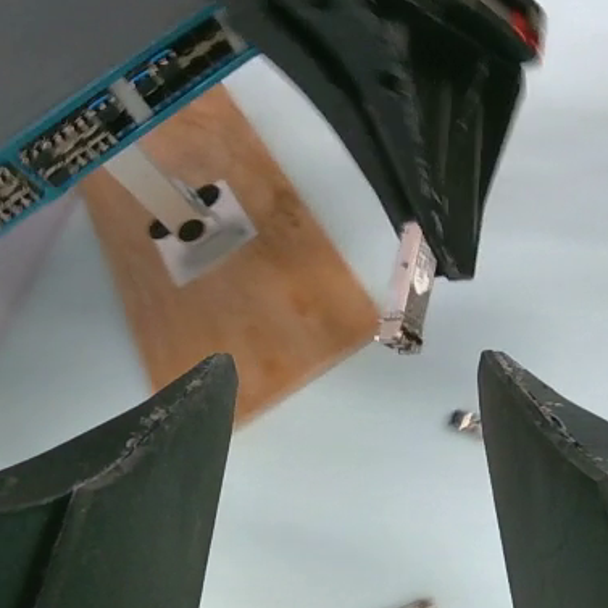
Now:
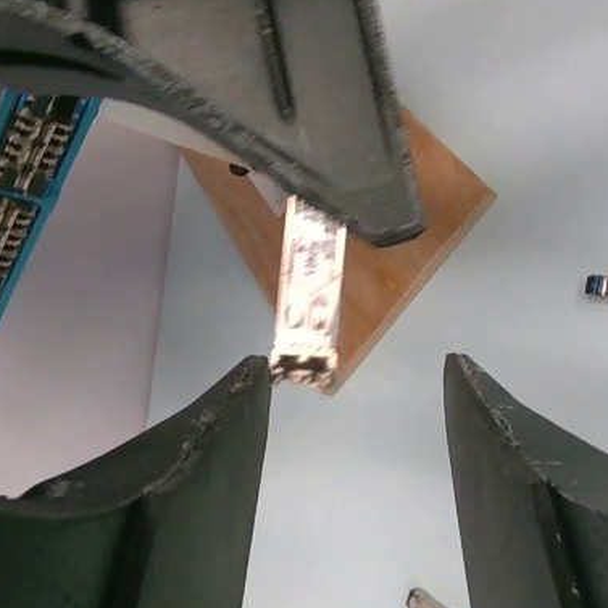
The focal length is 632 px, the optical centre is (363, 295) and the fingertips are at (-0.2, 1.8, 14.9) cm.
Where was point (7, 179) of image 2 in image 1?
[37, 160]
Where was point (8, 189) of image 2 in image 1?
[30, 170]
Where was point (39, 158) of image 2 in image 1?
[75, 155]
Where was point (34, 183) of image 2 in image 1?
[59, 172]
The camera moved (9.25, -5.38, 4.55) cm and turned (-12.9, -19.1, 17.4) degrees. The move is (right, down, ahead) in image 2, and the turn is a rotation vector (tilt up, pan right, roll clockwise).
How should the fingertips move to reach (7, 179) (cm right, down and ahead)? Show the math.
In image 1: (37, 160)
Lens distortion: small
Without the rotation = (37, 160) rotated by (12.9, 19.1, -17.4) degrees = (216, 98)
Shift in x = 216 - 7 = 209 px
Pixels from centre = 216 - 363 = -147 px
Depth = (focal length × move right - pixels from centre × move ahead) / shift = (632 × 9.25 - (-147) × 4.55) / 209 = (5846 - (-668.85)) / 209 = 6514.85 / 209 = 31.2 cm
Right of the camera ≈ -17.8 cm
Down from the camera ≈ -5.8 cm
Offset = (right, down, depth) - fingertips = (-17.8, -5.8, 31.2) - (-0.2, 1.8, 14.9) = (-17.6, -7.6, 16.3) cm
If I closed now, would that point be between the fingertips? no
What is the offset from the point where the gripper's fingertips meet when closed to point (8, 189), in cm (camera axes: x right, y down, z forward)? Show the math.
In image 1: (30, 170)
Lens distortion: small
Without the rotation = (30, 170) rotated by (12.9, 19.1, -17.4) degrees = (214, 109)
Shift in x = 214 - 8 = 206 px
Pixels from centre = 214 - 363 = -149 px
Depth = (focal length × move right - pixels from centre × move ahead) / shift = (632 × 9.25 - (-149) × 4.55) / 206 = (5846 - (-677.95)) / 206 = 6523.95 / 206 = 31.7 cm
Right of the camera ≈ -18.0 cm
Down from the camera ≈ -5.4 cm
Offset = (right, down, depth) - fingertips = (-18.0, -5.4, 31.7) - (-0.2, 1.8, 14.9) = (-17.8, -7.2, 16.8) cm
If I closed now, would that point be between the fingertips? no
